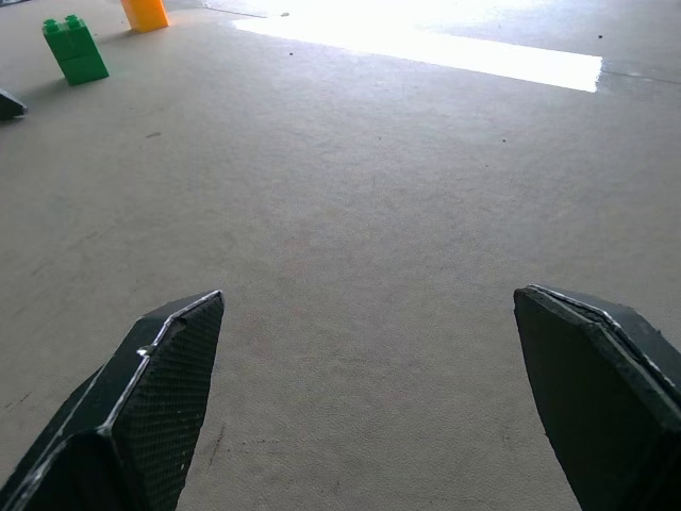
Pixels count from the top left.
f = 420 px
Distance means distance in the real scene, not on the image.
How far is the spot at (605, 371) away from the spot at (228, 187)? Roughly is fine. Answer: roughly 18 cm
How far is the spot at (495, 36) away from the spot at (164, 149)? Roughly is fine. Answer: roughly 26 cm
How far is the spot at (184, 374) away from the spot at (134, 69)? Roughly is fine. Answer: roughly 35 cm
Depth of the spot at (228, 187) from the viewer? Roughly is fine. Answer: roughly 21 cm
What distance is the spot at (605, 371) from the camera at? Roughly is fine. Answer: roughly 7 cm
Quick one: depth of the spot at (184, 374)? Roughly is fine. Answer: roughly 8 cm
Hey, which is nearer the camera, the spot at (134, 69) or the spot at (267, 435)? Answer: the spot at (267, 435)
